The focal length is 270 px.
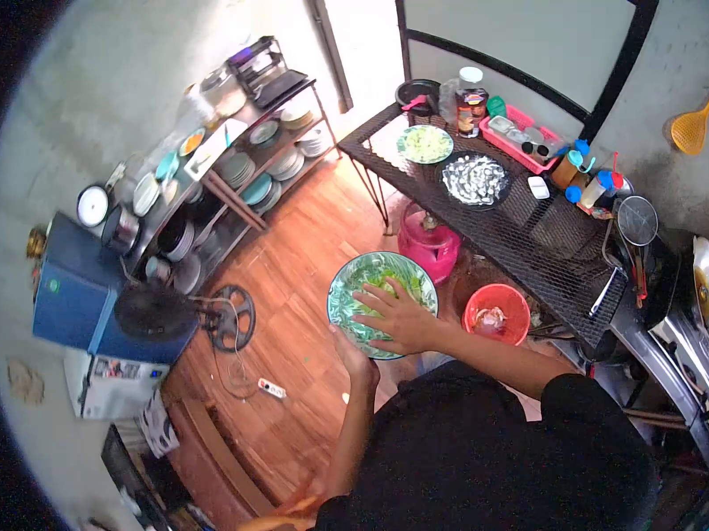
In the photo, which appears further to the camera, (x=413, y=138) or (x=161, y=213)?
(x=161, y=213)

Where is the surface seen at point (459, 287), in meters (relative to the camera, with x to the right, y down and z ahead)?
(0.615, 0.131, 1.518)

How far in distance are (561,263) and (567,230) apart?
0.136m

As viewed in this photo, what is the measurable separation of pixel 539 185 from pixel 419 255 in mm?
580

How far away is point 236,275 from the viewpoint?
1894 millimetres

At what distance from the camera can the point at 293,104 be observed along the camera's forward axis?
63.35 inches

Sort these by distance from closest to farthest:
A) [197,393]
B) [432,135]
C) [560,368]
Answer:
[560,368]
[432,135]
[197,393]

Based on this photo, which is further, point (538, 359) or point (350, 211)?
point (350, 211)

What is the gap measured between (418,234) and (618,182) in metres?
0.862

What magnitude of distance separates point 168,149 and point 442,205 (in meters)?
1.687

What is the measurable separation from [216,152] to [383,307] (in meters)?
1.352

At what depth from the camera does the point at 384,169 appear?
3.145 ft

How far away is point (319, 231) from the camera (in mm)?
1866

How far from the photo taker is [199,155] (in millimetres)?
1341

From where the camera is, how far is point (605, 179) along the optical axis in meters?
0.571

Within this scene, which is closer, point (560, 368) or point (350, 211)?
point (560, 368)

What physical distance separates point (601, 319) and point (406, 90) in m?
1.224

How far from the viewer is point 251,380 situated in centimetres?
158.6

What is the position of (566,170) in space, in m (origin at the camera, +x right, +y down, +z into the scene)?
(0.771, -0.364, 0.739)

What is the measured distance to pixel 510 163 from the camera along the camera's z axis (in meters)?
0.831

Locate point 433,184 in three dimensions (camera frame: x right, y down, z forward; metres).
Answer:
(0.269, -0.286, 0.892)

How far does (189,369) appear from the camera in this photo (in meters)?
1.729

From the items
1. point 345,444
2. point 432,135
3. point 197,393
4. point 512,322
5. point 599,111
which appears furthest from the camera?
point 197,393
